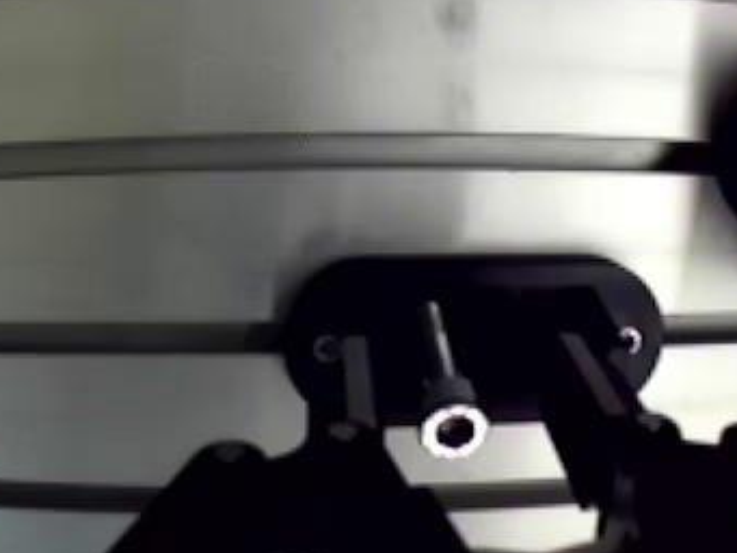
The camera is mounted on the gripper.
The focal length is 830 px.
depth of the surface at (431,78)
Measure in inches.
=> 8.3 inches
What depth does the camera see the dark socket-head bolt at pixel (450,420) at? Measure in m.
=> 0.180 metres
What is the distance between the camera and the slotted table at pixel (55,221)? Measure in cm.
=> 21.3 centimetres
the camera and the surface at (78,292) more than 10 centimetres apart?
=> Yes
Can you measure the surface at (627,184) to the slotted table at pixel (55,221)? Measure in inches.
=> 6.2 inches
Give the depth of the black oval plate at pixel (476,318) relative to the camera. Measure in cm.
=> 21.3 centimetres
